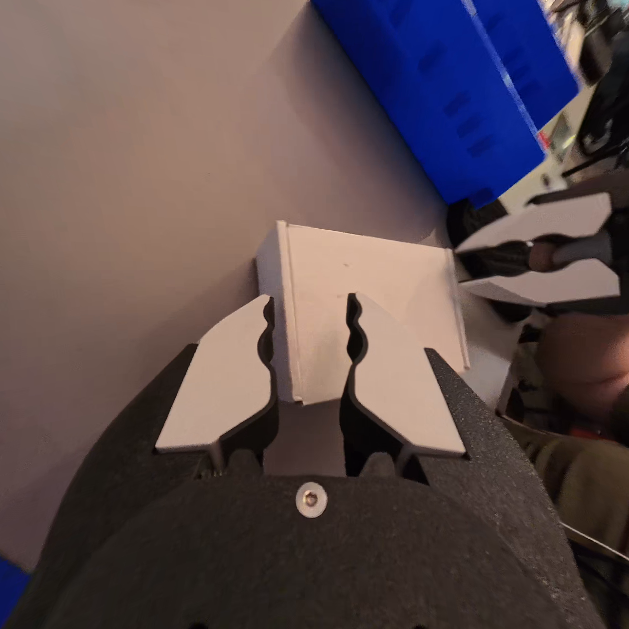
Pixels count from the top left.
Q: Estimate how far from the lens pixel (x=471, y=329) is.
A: Estimated at 31.4cm.
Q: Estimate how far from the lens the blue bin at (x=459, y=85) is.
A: Estimated at 24.0cm.
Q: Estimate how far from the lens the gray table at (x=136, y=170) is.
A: Estimated at 17.0cm.
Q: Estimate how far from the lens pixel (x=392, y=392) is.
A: Estimated at 7.6cm.
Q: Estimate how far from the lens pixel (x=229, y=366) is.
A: Estimated at 8.3cm.
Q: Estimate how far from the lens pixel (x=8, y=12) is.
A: Estimated at 15.1cm.
